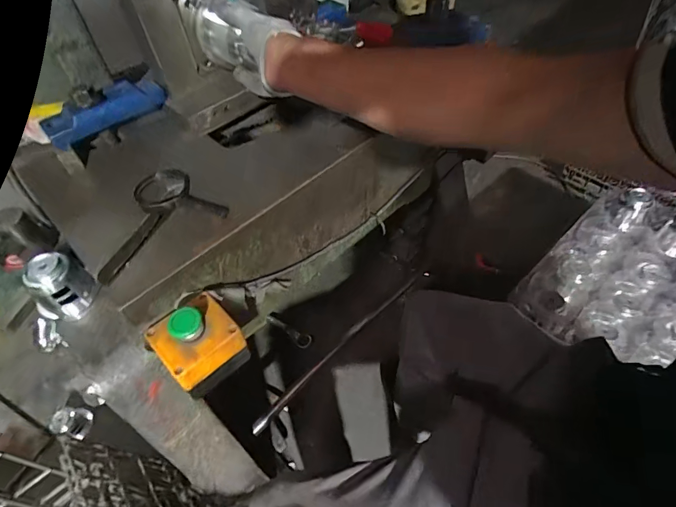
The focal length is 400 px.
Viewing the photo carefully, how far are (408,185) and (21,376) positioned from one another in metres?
1.243

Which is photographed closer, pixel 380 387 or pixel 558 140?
pixel 558 140

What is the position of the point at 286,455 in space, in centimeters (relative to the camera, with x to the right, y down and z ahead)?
(-12.8, 50.1, 98.2)

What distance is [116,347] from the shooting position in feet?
1.827

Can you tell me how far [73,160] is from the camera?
0.511 metres

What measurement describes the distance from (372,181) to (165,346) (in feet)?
1.191

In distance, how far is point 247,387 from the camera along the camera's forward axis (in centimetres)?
103.5

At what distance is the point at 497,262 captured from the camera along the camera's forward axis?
46.77 inches

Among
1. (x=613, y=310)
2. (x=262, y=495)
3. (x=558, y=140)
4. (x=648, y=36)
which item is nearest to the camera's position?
(x=558, y=140)

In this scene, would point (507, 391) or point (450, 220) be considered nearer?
point (507, 391)

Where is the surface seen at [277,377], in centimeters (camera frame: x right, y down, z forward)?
(-16.9, 34.8, 110.8)

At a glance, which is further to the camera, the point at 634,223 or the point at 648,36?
the point at 648,36

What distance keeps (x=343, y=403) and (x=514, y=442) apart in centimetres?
71.7

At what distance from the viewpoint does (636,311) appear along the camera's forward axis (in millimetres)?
782

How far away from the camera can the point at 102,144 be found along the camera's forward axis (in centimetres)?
56.3

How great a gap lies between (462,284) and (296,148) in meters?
0.857

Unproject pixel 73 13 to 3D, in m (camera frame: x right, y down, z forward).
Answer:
(-0.369, -0.336, 0.551)

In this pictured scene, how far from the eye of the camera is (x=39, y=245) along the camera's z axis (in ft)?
2.013

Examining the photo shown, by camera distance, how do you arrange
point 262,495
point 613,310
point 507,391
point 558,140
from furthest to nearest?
point 613,310, point 262,495, point 507,391, point 558,140

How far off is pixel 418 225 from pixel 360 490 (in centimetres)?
60.1

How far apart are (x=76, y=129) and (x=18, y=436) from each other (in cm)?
94.1

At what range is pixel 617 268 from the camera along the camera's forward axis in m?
0.847

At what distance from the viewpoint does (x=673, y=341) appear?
2.411 feet
